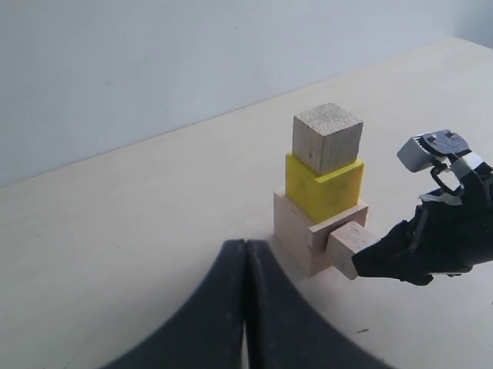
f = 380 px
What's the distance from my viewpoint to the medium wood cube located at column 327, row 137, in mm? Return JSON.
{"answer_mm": 331}

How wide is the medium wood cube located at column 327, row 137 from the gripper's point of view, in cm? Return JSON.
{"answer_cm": 7.1}

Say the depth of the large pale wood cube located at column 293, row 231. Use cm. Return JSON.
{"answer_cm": 41.6}

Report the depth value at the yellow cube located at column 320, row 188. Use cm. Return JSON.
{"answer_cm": 35.4}

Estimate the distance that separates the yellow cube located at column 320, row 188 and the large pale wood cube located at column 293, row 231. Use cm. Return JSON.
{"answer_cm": 8.2}

